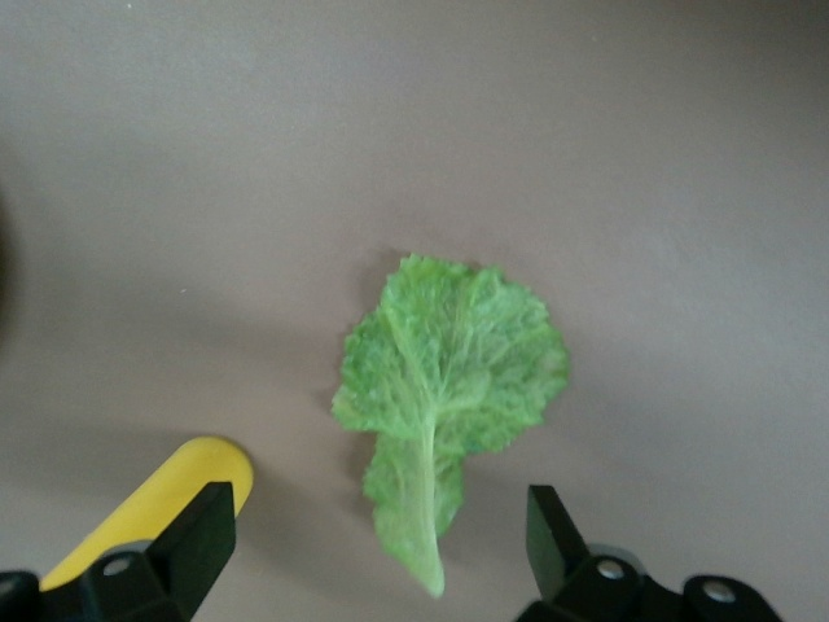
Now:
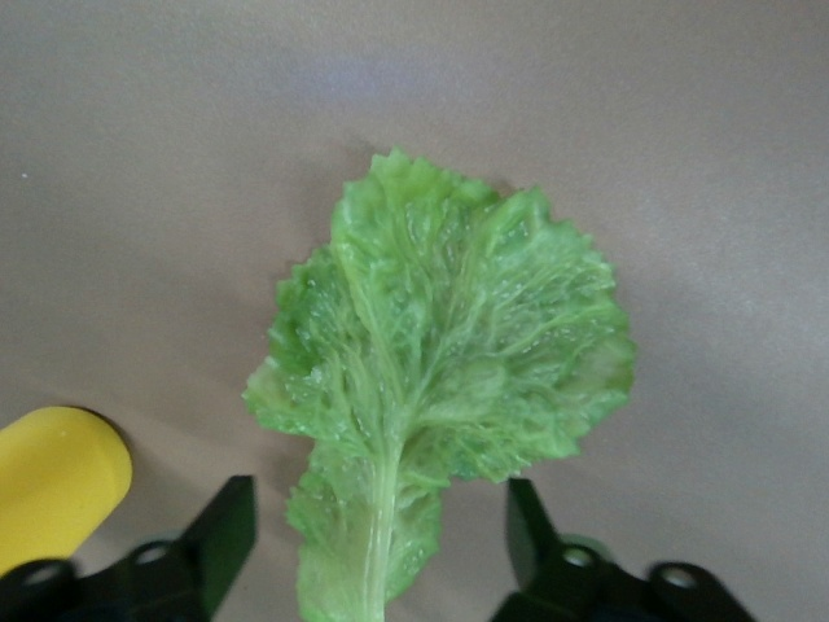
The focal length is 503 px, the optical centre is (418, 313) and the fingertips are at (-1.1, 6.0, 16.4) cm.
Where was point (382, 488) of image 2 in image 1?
[424, 458]
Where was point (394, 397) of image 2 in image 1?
[426, 398]
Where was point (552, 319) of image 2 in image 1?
[514, 340]
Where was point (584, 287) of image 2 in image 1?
[530, 318]
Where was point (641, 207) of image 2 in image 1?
[557, 268]
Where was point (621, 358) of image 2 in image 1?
[559, 358]
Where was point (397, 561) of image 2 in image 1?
[438, 508]
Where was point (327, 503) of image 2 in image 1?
[390, 473]
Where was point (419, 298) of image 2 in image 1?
[434, 336]
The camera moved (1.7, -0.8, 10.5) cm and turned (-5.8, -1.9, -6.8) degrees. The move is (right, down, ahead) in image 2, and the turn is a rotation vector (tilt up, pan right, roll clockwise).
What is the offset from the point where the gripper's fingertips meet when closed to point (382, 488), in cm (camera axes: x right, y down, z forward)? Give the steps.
Same point in image 1: (424, 458)
Lens distortion: small
Corrected for the turn = (424, 458) rotated by (5.8, 1.9, 6.8) degrees = (426, 405)
Shift in y = 405 - 488 = -83 px
Pixels from centre = 405 - 313 = 92 px
Depth = (focal length * move down - pixels from centre * move ahead) / shift = (503 * (-0.8) - 92 * 10.5) / (-83) = (-402.4 - 966) / (-83) = -1368.4 / (-83) = 16.5 cm
Right of the camera = (x - centre x) * depth / focal length = (382 - 418) * 16.5 / 503 = -1.2 cm
Down from the camera = (y - centre y) * depth / focal length = (488 - 313) * 16.5 / 503 = 5.7 cm
Offset = (right, down, depth) - fingertips = (-1.2, 5.7, 16.5) - (-1.1, 6.0, 16.4) = (-0.1, -0.3, 0.1) cm
Between the fingers? yes
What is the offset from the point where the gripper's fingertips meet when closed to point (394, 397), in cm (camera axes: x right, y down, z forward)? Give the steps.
Same point in image 1: (426, 398)
Lens distortion: small
Corrected for the turn = (426, 398) rotated by (5.8, 1.9, 6.8) degrees = (435, 348)
Shift in y = 348 - 397 = -49 px
Pixels from centre = 348 - 313 = 35 px
Depth = (focal length * move down - pixels from centre * move ahead) / shift = (503 * (-0.8) - 35 * 10.5) / (-49) = (-402.4 - 367.5) / (-49) = -769.9 / (-49) = 15.7 cm
Right of the camera = (x - centre x) * depth / focal length = (394 - 418) * 15.7 / 503 = -0.7 cm
Down from the camera = (y - centre y) * depth / focal length = (397 - 313) * 15.7 / 503 = 2.6 cm
Offset = (right, down, depth) - fingertips = (-0.7, 2.6, 15.7) - (-1.1, 6.0, 16.4) = (0.4, -3.4, -0.7) cm
Between the fingers? no
